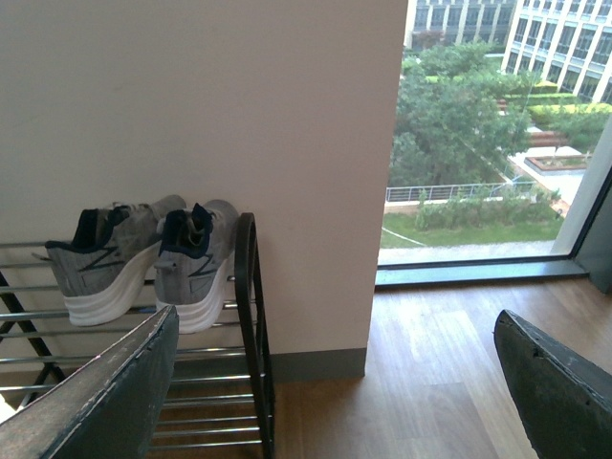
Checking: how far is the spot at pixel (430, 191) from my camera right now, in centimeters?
I'd estimate 114.4 centimeters.
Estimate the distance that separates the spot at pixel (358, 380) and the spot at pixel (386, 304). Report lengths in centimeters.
Around 30.6 centimeters, point to point.
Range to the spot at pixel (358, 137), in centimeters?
The spot at pixel (358, 137) sits about 61.8 centimeters away.
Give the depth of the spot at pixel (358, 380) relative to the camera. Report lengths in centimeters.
The camera is 100.6 centimeters from the spot at pixel (358, 380).
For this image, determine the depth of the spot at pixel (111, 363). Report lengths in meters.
I'd say 0.075 meters.
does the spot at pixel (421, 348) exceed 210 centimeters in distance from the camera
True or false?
false
